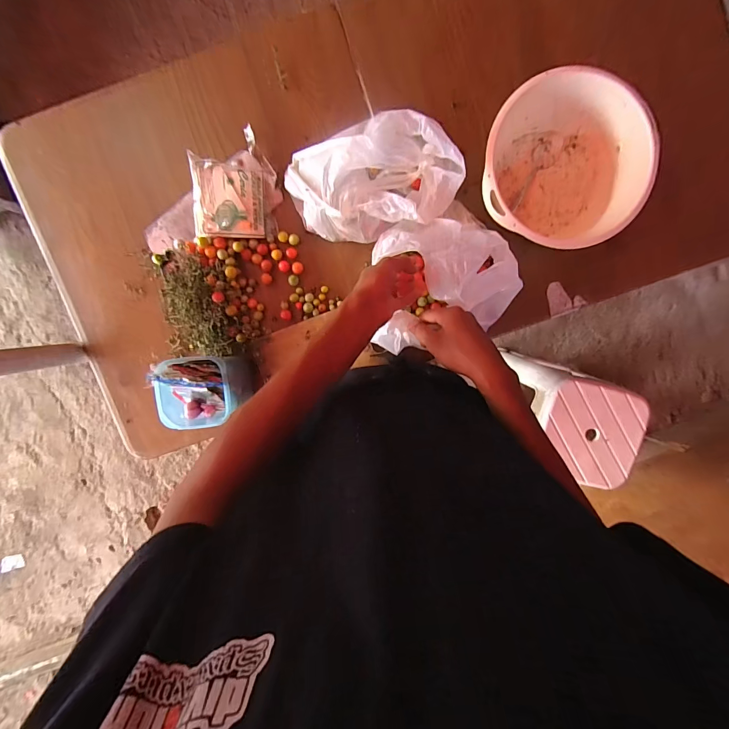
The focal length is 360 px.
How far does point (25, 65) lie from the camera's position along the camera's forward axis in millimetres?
1237

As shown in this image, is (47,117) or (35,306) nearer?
(47,117)

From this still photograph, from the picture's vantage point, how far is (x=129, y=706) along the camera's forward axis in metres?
0.157

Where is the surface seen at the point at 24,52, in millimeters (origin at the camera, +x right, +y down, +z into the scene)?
(-1185, -1087, 1246)

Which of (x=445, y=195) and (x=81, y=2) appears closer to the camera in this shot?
(x=445, y=195)

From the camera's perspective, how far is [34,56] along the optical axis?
125.1cm

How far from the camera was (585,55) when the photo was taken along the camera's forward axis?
1.986 feet

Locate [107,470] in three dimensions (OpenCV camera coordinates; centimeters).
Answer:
(-99.3, 40.9, 138.2)

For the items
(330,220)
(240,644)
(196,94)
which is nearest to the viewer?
(240,644)

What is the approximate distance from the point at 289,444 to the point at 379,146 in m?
0.409

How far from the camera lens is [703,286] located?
56.14 inches

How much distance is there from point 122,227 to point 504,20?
720 mm

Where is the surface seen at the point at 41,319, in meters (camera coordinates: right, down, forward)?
(-1.192, -0.165, 1.321)

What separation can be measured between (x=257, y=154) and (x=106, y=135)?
25.3 cm

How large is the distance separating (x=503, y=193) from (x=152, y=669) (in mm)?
706

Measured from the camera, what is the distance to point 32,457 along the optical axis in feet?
4.547

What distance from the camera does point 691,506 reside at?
3.535ft

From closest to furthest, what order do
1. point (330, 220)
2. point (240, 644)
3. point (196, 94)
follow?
point (240, 644) → point (330, 220) → point (196, 94)

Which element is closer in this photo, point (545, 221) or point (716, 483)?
point (545, 221)

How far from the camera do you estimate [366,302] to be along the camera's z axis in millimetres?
394

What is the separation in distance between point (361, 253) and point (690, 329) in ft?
5.102

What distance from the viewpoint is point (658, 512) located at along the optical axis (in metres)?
1.106

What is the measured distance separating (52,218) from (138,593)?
0.684 m
